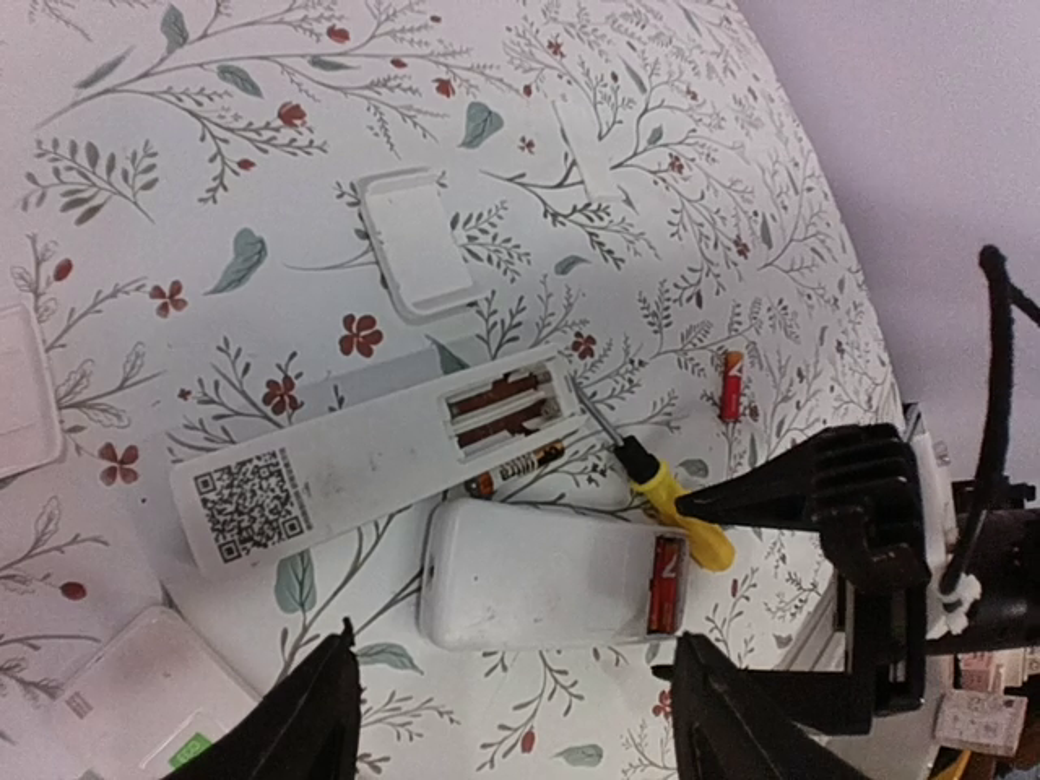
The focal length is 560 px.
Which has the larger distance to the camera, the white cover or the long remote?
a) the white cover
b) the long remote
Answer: a
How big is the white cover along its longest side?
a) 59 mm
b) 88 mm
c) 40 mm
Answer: a
